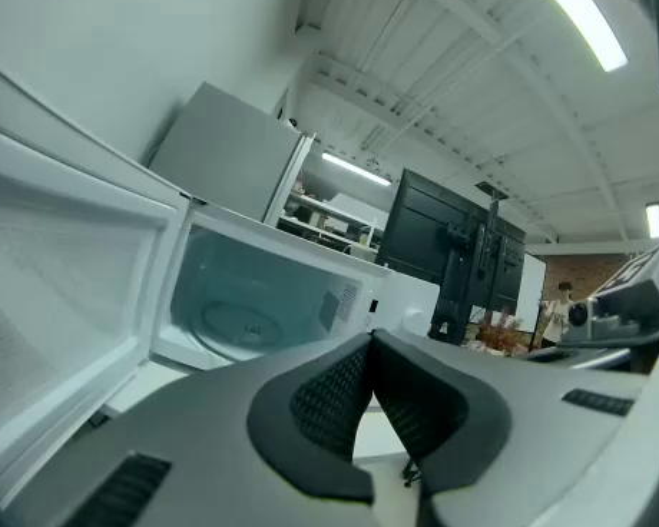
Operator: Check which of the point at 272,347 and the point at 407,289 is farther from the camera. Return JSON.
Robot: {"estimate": "point at 272,347"}
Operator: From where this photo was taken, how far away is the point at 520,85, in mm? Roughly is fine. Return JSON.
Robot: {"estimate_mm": 1046}
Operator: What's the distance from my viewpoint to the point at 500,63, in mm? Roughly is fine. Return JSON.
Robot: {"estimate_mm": 974}
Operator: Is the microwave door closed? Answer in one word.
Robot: No
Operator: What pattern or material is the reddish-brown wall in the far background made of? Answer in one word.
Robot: Brick
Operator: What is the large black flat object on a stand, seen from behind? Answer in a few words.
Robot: A TV or monitor
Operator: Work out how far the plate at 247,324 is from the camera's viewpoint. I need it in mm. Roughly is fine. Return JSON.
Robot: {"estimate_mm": 484}
